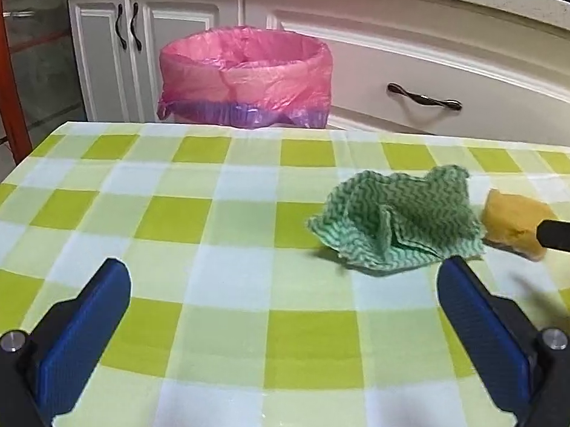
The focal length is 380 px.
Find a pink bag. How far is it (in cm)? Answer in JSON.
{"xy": [246, 79], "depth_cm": 42.1}
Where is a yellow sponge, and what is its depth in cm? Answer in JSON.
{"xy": [516, 222], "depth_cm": 25.2}
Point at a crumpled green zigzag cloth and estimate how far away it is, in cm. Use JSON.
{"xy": [398, 222], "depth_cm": 25.5}
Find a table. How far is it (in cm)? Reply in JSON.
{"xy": [164, 303], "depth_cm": 22.5}
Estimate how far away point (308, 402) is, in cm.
17.0
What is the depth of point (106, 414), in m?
0.152
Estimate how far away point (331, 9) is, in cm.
59.3
